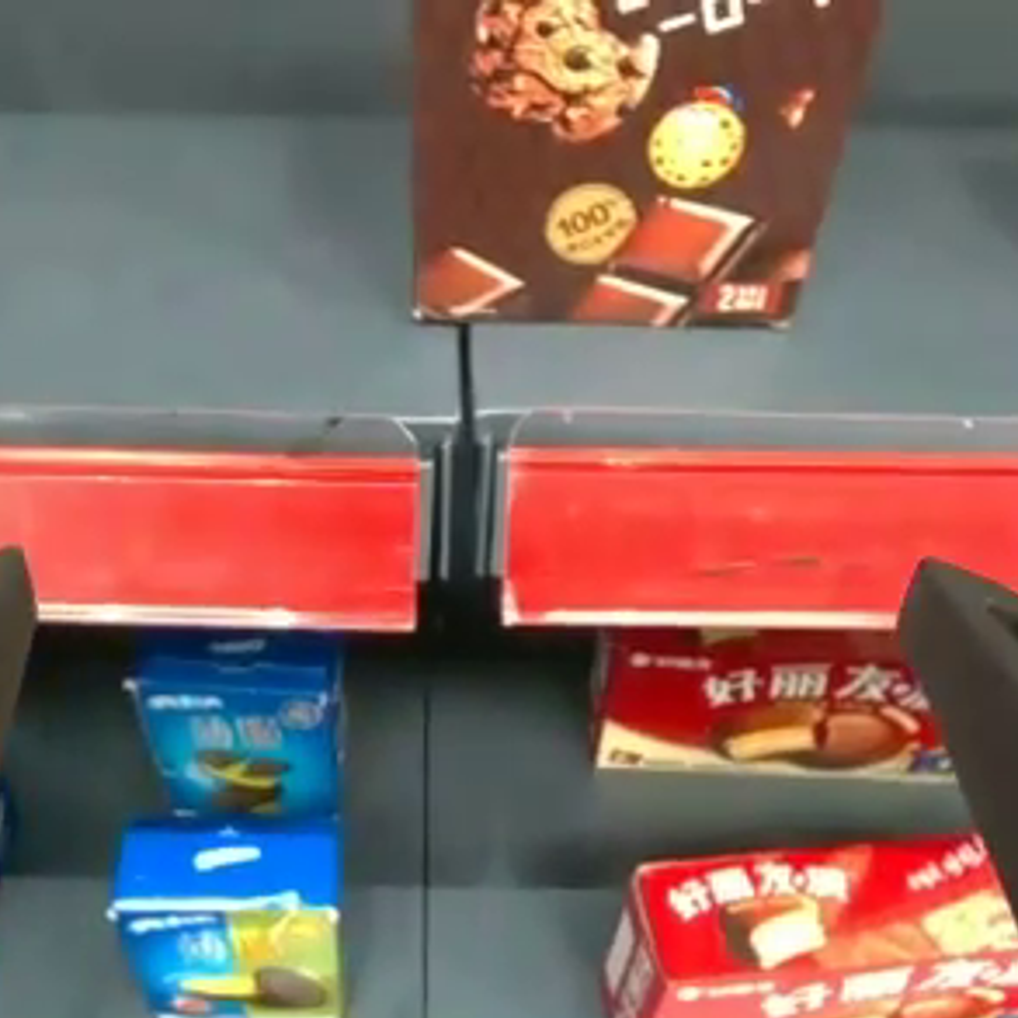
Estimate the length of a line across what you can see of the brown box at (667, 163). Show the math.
True size ≈ 8.6 cm
Opposite edges: (415, 163), (835, 163)
Size in the image = 835 - 415 = 420 px
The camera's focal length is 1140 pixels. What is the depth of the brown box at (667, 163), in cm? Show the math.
Depth = focal length * true size / size in the image = 1140 * 8.6 / 420 = 23.3 cm
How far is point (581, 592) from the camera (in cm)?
25.5
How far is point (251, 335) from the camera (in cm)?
26.5
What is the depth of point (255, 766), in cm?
59.6
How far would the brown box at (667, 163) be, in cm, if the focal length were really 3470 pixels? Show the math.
Depth = focal length * true size / size in the image = 3470 * 8.6 / 420 = 71.1 cm
